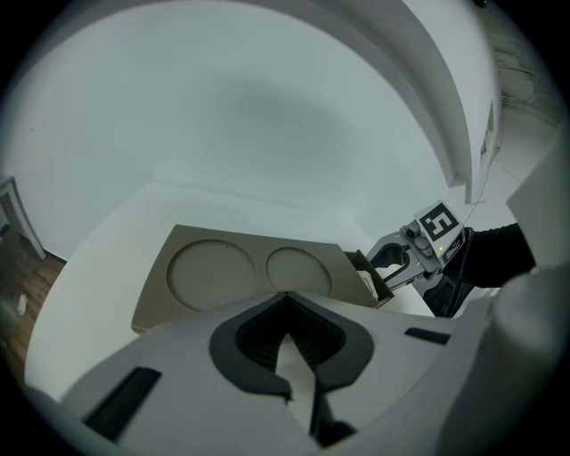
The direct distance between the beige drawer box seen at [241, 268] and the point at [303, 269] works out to 71 millimetres.
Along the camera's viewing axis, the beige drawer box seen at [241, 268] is 127 millimetres out.
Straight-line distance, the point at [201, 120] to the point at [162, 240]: 303 millimetres.
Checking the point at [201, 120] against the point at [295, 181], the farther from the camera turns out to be the point at [295, 181].
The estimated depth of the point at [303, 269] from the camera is 155 millimetres.
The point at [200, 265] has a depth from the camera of 111 millimetres.
